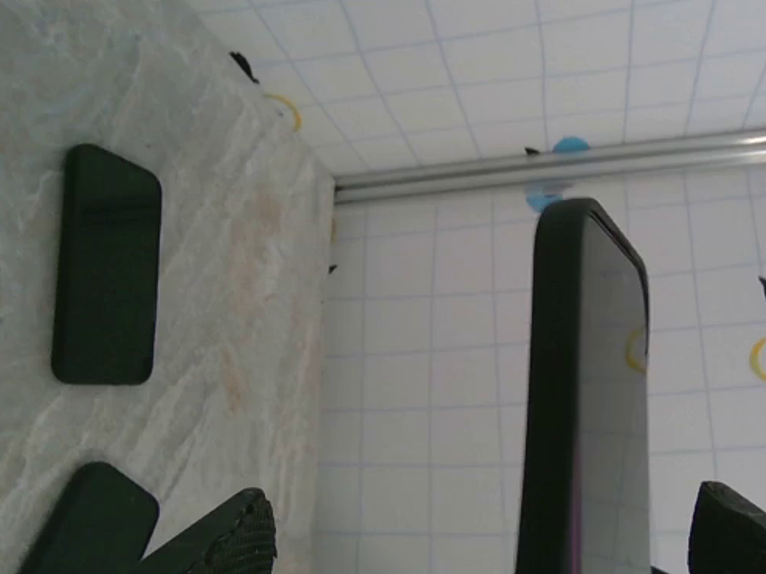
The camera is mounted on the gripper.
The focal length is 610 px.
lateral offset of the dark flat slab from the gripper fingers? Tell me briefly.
Roughly 23.8 centimeters left.
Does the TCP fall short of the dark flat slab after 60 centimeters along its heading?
no
